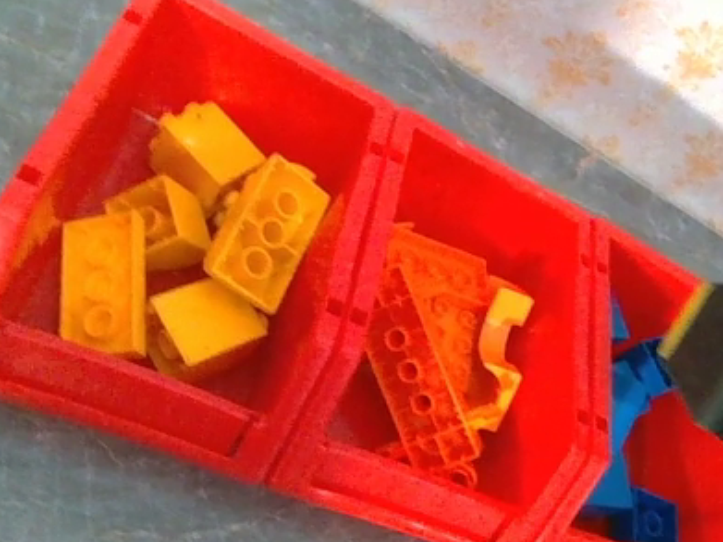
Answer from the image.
> Tell me the distance from the viewpoint to the spot at (215, 478). In mm, please. Just the number.
305
> I need to know: is the spot at (551, 356) nearer the camera than the spot at (296, 454) is?
No.
> How far off is the spot at (598, 465) from whoever took this picture? In mm, please. Just the number.
299
> Guess how far the spot at (98, 228) is from the lens. In mm, please. Just the number.
316
> What's the z-distance of the spot at (122, 274) from the camera? In mm, please. Just the number.
306
> I want to know how far the spot at (551, 356) is from the spot at (122, 274). In mm, please. Just the number.
196
